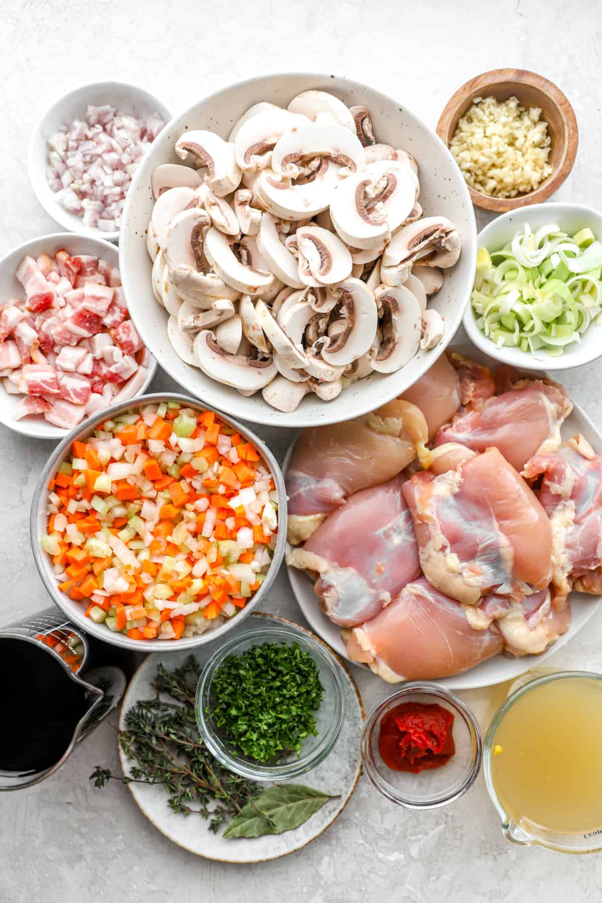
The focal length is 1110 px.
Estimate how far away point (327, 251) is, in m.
0.61
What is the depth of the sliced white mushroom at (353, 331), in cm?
61.8
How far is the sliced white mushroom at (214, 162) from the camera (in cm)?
61.4
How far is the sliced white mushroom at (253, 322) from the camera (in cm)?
61.7
